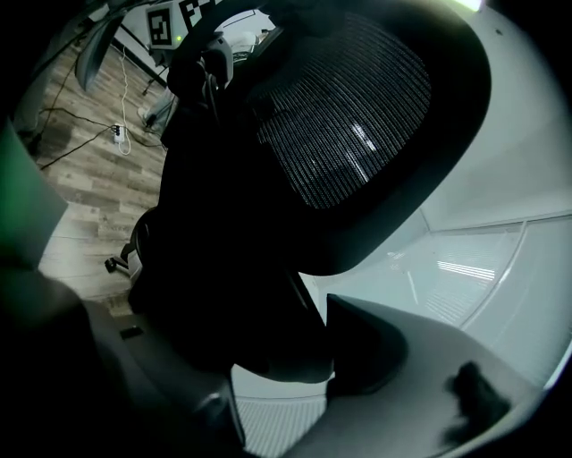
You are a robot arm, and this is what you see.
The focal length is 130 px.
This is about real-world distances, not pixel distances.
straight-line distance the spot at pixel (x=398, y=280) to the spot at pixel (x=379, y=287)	16.2 centimetres
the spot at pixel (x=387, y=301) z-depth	70.9 centimetres
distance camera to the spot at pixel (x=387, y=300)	71.7 centimetres
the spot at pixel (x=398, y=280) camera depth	85.0 centimetres
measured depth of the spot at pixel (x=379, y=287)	90.2 centimetres
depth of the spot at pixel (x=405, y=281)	78.5 centimetres
